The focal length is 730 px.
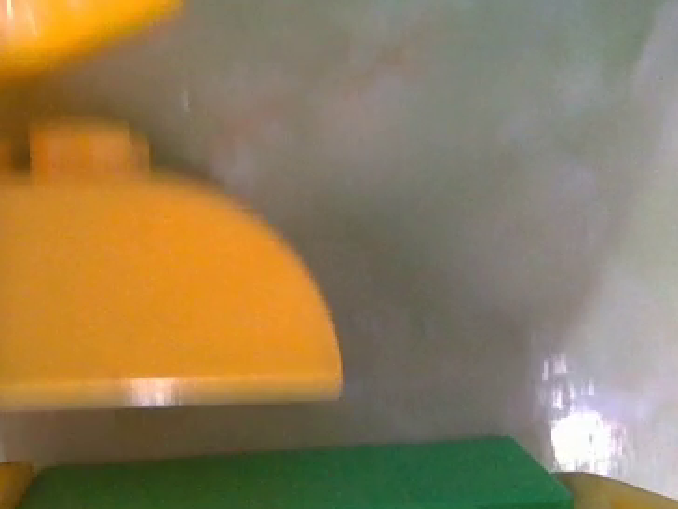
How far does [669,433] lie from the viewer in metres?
0.107

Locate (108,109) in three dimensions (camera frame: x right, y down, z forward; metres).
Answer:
(-0.029, -0.019, 0.091)

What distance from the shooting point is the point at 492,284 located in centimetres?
10.1

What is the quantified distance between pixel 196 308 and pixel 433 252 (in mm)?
44

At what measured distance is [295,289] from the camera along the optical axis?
0.213ft

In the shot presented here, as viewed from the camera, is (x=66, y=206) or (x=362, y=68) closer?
(x=66, y=206)

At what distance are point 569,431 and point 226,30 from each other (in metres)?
0.072

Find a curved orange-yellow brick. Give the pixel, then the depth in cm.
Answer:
(97,314), 6.2 cm

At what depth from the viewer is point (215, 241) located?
0.208 feet

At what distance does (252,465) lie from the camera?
0.305ft

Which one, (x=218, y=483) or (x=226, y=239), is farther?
(x=218, y=483)

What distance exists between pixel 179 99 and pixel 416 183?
33mm

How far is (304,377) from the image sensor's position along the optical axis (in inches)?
2.59

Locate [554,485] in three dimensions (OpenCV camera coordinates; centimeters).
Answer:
(2.4, 2.6, 8.5)

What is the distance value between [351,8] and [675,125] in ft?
0.154

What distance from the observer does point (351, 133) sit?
3.77 inches

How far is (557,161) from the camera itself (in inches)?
3.95
